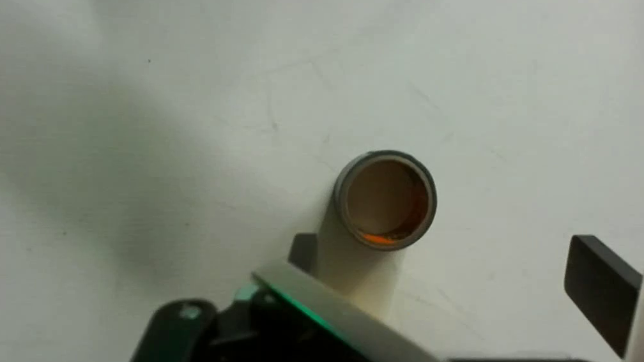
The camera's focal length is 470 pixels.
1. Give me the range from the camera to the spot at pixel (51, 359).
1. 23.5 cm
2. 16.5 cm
1.
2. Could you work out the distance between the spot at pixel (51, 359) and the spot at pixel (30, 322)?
2.0 cm
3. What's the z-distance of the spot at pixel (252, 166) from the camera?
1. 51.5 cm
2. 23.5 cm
2.
